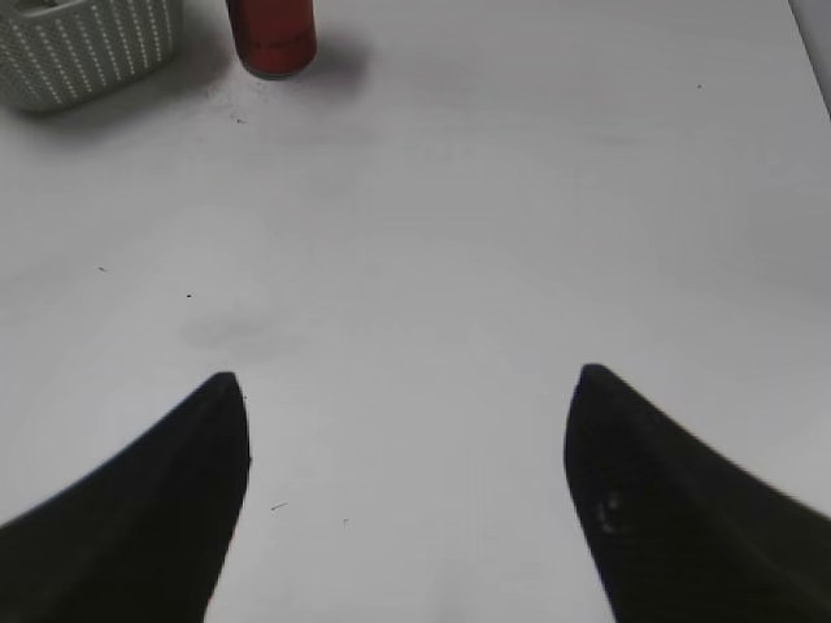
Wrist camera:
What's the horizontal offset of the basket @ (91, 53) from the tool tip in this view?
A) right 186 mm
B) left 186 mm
B)
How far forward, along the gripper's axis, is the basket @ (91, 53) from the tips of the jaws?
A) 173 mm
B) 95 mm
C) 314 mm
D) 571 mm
C)
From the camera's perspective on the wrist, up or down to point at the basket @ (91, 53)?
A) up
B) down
A)
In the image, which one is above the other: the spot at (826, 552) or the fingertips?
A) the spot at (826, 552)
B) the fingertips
B)
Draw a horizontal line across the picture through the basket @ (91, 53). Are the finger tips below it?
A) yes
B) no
A)
